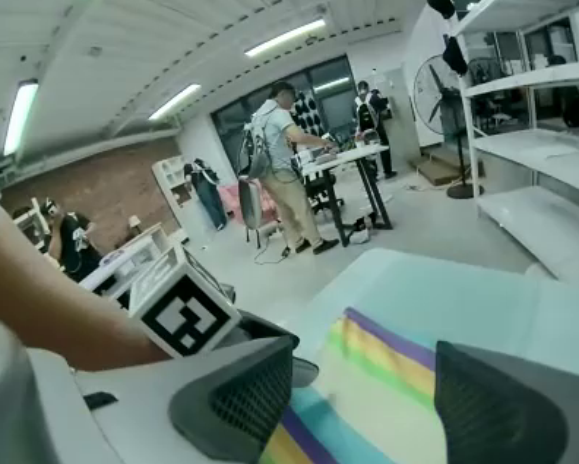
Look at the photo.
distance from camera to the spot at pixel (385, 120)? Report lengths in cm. Maybe 354.2 cm.
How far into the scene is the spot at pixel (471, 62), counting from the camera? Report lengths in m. It's 2.640 m away.
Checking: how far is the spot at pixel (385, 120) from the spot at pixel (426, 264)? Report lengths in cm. Around 407.2 cm, point to point.
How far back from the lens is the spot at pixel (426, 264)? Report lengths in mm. Its depth is about 368 mm.
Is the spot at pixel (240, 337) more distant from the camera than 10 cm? Yep.
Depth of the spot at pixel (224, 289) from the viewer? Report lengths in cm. That's 23.0 cm.
